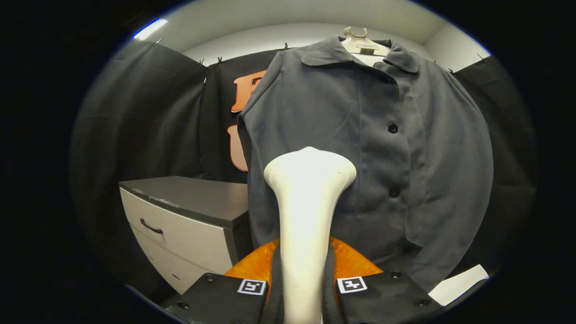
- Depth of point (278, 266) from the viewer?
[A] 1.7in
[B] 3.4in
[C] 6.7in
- B
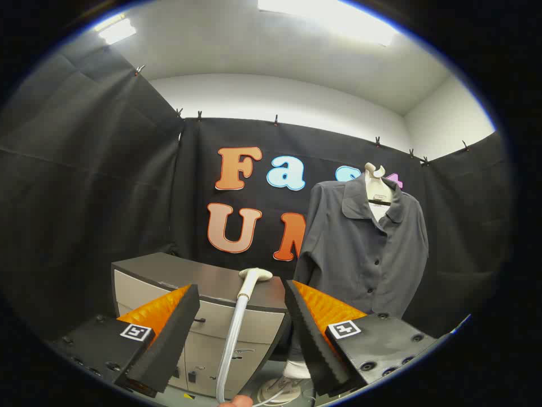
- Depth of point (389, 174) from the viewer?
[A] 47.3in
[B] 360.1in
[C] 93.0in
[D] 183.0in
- A
